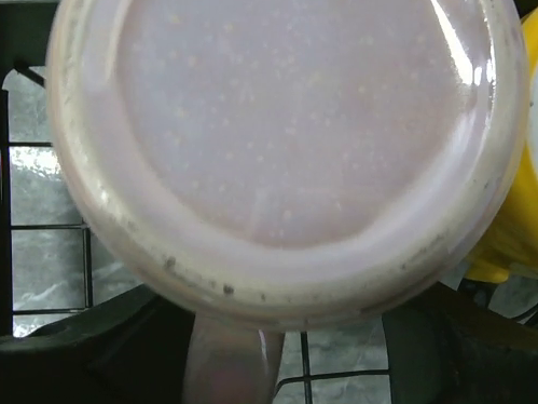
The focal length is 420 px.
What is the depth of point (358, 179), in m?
0.069
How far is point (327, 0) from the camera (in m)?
0.070
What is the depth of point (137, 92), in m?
0.068
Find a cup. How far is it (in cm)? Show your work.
Location: (287, 123)
Edge pixels: (74, 200), (501, 200)
Size in pixels = 501 - 74 = 427 px
Physical size ≈ 7.2 cm
Distance from the camera = focal length × physical size / size in pixels = 420 × 7.2 / 427 = 7.1 cm
